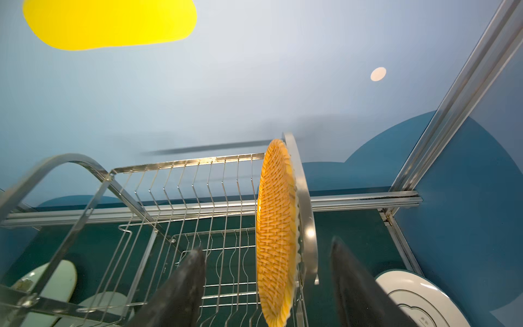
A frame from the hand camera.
Horizontally speaking, is the orange woven plate @ (276, 232) right of the tool tip? True or false?
=> True.
if the hand moves 4.6 centimetres straight ahead, does it still fall short of the orange woven plate @ (276, 232)
True or false?
=> True.
